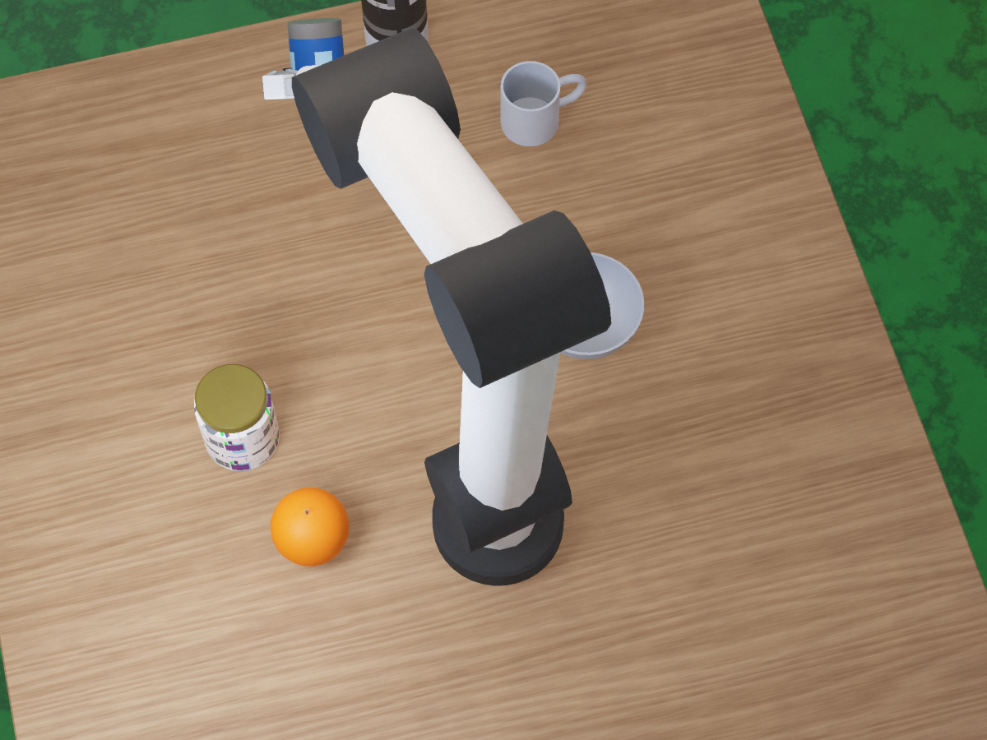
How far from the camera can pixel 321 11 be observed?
249.4 cm

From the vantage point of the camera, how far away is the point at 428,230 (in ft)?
5.54

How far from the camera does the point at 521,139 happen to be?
2399 mm

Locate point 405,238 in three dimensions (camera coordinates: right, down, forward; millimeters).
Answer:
(-101, -152, 2358)

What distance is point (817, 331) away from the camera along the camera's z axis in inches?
90.72

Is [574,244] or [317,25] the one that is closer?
[574,244]

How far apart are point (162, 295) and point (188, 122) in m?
0.23

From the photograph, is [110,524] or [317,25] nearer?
[317,25]

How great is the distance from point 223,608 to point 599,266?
1.848 feet

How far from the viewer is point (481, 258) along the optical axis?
1.62m

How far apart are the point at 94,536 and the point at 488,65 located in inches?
28.93

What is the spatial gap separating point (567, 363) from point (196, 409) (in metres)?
0.42

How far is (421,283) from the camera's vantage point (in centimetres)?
233.3

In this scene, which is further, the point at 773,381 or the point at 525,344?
the point at 773,381

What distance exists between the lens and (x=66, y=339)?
230.4cm

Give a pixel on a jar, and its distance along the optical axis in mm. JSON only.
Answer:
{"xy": [236, 417], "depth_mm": 2139}

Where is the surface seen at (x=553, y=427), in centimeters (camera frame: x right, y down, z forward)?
(6.6, 6.4, 225.5)

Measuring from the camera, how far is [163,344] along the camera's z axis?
2.30 metres
